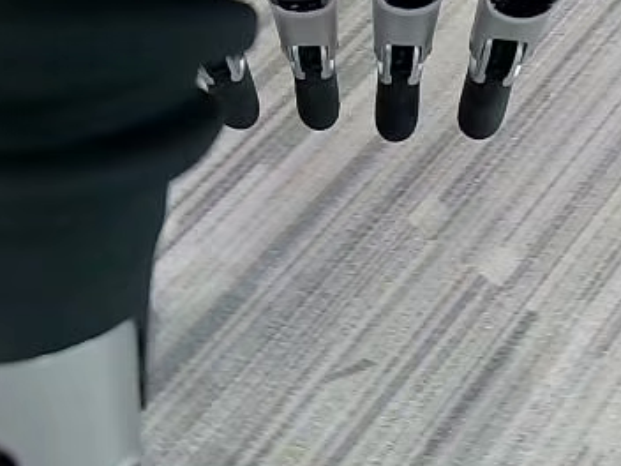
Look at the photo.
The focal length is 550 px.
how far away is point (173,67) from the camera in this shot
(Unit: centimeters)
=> 7 centimeters or so.
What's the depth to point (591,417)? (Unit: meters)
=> I'd estimate 0.54 meters.
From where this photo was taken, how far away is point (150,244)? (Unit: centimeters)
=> 8 centimeters, roughly.
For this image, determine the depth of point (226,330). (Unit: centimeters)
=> Roughly 63 centimeters.
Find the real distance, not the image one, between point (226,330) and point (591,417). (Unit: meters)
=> That's roughly 0.40 meters.
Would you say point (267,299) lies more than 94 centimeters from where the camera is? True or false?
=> false
